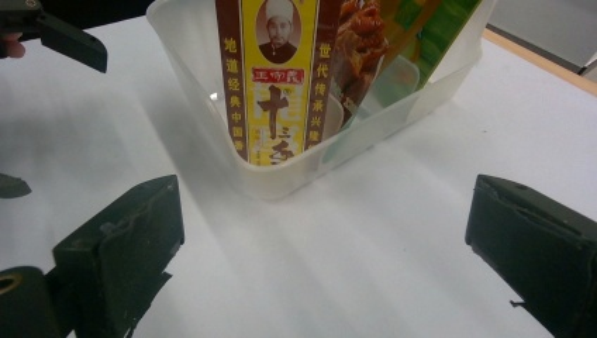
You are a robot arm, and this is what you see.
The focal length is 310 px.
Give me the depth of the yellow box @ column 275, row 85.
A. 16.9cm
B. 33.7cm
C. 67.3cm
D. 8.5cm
A
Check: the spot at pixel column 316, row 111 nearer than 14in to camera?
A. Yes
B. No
A
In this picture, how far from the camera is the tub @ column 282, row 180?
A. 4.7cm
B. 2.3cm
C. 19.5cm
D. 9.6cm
C
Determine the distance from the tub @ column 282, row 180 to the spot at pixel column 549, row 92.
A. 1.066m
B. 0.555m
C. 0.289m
C
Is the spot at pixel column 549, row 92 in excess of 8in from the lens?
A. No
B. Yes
B
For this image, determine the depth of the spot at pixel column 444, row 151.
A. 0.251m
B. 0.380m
A
